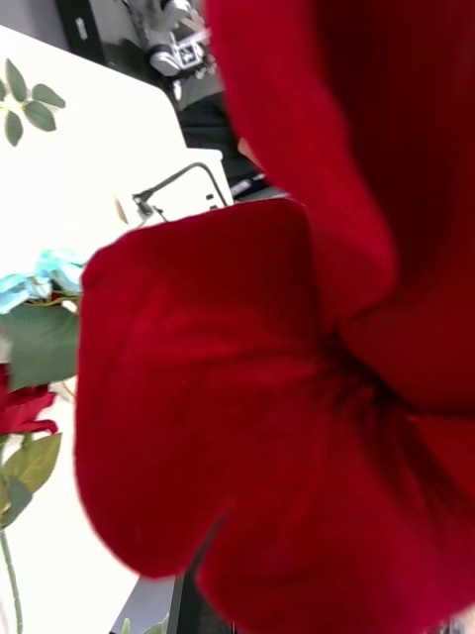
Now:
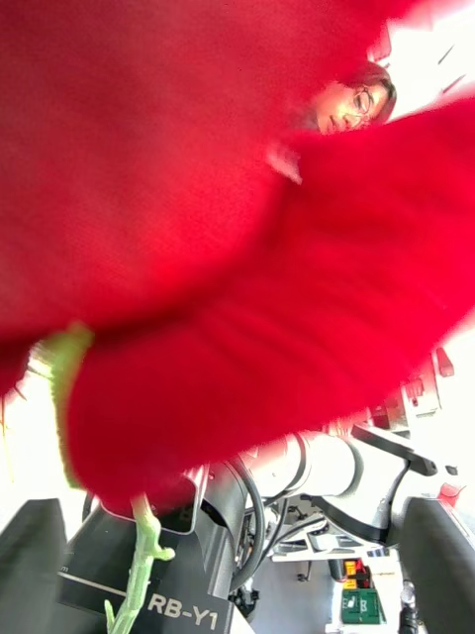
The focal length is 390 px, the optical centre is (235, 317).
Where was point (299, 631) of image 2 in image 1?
out of view
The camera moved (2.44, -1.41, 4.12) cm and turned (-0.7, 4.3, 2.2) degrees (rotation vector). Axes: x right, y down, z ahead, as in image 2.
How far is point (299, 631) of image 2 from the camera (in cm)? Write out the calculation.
In image 1: out of view, so can't triangulate
Depth by eye ≈ 307.4 cm
